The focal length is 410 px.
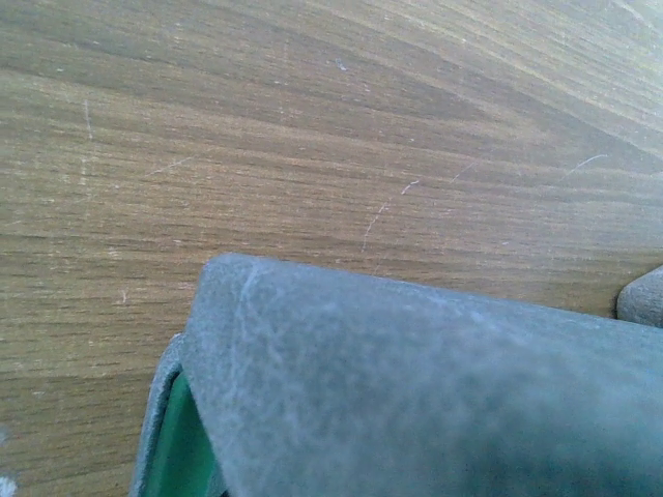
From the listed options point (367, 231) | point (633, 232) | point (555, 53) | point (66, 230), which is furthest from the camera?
point (633, 232)

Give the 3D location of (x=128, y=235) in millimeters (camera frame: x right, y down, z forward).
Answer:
(-39, -3, 78)

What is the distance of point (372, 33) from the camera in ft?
0.329

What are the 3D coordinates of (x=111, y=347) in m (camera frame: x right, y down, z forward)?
(-0.042, 0.018, 0.078)

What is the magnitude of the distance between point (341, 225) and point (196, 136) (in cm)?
3.8

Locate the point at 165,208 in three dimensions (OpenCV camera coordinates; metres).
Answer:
(-0.033, -0.009, 0.081)

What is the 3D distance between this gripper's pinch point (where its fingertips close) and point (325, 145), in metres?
0.060

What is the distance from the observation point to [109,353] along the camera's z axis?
3.07 inches

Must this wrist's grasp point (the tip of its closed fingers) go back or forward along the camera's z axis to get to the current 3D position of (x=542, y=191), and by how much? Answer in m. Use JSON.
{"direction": "forward", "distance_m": 0.038}

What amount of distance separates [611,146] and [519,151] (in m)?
0.051

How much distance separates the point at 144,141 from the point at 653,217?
19.1cm

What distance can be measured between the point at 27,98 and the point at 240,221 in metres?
0.043

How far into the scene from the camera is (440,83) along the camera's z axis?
0.111 metres

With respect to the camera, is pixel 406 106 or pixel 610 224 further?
pixel 610 224

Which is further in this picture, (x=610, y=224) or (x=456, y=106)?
(x=610, y=224)

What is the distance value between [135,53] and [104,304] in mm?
49

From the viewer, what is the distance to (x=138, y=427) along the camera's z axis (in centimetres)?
8.1

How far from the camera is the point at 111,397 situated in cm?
7.9

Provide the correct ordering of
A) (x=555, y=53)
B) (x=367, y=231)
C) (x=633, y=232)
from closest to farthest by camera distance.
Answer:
(x=367, y=231) < (x=555, y=53) < (x=633, y=232)

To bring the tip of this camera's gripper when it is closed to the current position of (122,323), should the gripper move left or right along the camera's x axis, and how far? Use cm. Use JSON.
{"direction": "left", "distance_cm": 4.1}

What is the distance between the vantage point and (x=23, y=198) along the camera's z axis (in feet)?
0.231

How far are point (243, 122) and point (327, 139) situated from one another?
0.80 inches

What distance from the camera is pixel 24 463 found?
7.3cm

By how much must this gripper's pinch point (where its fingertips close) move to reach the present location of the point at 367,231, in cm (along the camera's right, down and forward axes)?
(0.9, -4.0, 0.8)

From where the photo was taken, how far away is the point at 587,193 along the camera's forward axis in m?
0.144

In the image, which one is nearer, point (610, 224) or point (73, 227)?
point (73, 227)

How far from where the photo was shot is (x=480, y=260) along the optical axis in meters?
0.122
